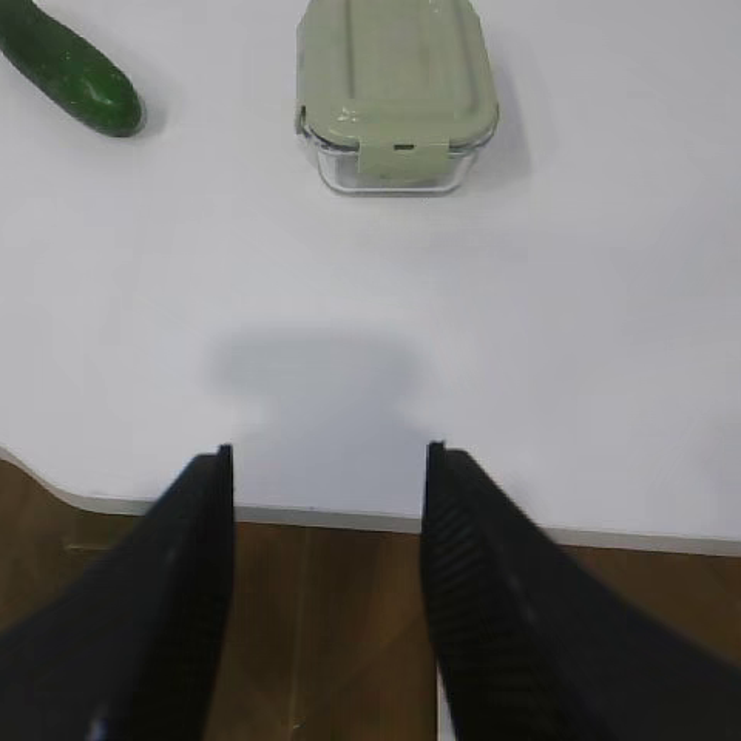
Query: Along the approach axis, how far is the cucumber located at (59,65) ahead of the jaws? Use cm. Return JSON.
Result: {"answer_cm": 37.0}
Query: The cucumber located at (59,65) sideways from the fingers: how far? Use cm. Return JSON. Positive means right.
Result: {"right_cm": -14.7}
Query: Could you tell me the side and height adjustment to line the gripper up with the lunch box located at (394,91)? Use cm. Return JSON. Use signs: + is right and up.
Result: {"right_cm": 4.2, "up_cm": 2.8}
